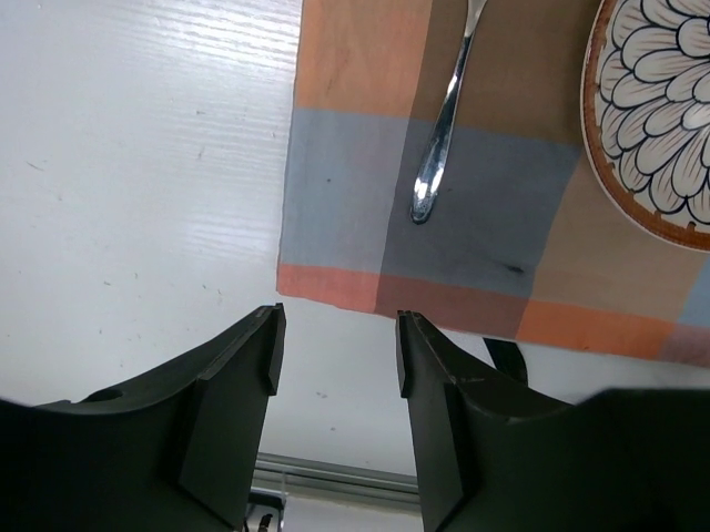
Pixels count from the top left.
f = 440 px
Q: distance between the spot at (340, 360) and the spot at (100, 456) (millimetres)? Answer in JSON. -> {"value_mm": 300}
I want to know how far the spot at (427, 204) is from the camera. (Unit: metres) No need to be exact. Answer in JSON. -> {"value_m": 0.28}
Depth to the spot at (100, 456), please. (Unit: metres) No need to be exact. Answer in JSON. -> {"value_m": 0.05}
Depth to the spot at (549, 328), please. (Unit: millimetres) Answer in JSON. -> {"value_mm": 305}
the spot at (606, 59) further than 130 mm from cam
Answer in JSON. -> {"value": true}
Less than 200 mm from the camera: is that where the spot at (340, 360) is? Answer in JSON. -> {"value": false}
